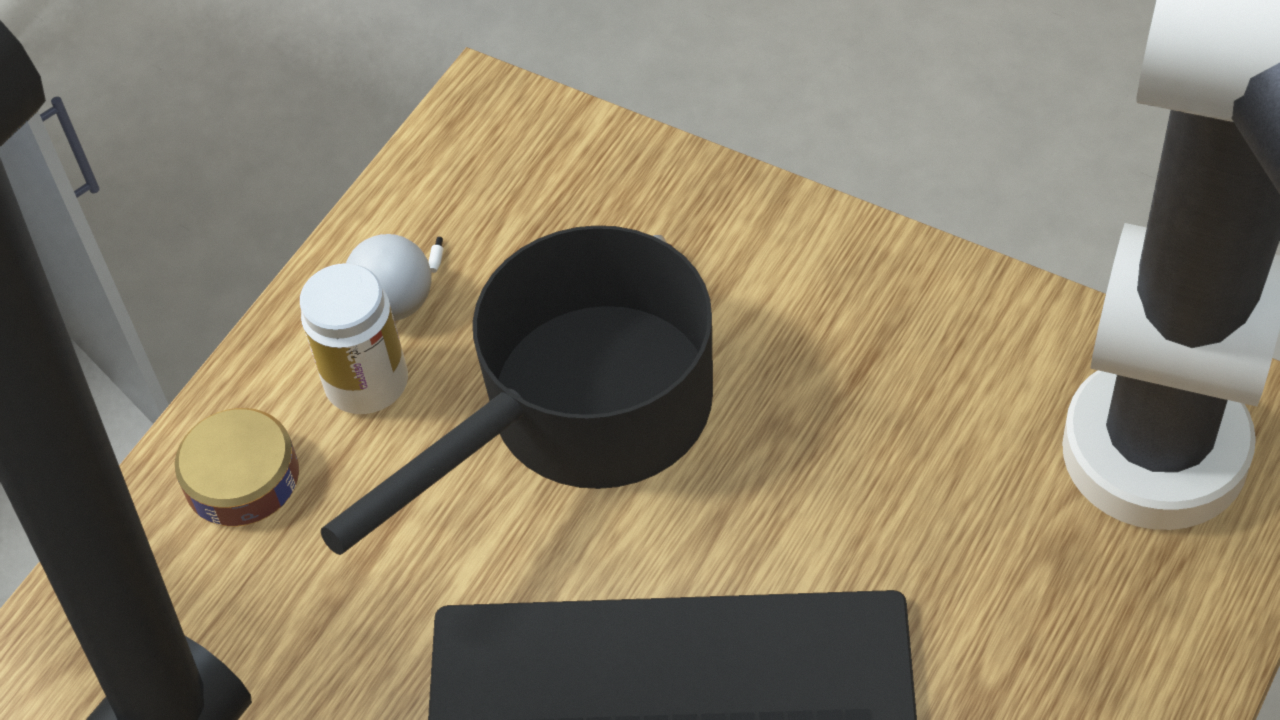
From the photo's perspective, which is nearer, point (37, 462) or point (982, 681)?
point (37, 462)

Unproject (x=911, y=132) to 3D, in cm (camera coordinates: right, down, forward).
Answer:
(36.5, -30.6, 275.7)

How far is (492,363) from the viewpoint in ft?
4.959

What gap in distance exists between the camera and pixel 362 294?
1454 mm

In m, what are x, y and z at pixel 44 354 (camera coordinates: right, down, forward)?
(-0.244, -0.002, 0.838)

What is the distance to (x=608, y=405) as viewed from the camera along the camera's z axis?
1.514 m

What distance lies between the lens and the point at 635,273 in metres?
1.529

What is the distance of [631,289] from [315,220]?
4.166ft

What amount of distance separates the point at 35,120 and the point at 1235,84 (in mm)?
1396

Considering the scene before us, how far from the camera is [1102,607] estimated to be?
139.6 cm

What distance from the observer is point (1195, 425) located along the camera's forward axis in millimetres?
1369

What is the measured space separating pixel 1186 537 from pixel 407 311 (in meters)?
0.591

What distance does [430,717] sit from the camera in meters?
1.367

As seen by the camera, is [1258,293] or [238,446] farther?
[238,446]

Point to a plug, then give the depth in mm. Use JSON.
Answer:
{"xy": [436, 255], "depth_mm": 1601}

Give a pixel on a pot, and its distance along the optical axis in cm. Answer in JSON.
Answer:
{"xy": [575, 356], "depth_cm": 154.2}

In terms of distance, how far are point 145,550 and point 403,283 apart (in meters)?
0.541

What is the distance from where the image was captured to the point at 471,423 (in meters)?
1.395

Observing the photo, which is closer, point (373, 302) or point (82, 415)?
point (82, 415)
